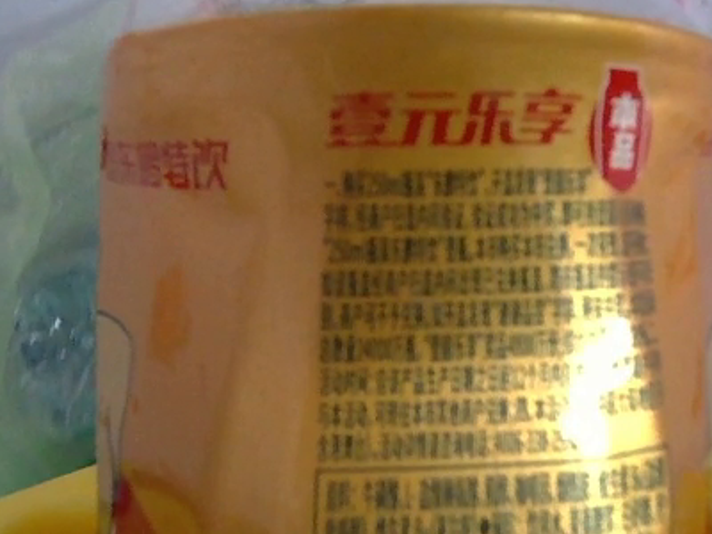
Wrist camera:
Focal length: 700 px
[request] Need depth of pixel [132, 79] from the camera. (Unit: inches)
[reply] 2.6 inches
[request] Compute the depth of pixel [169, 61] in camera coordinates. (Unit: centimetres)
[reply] 6.2 centimetres
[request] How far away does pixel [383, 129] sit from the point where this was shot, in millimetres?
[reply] 55 millimetres
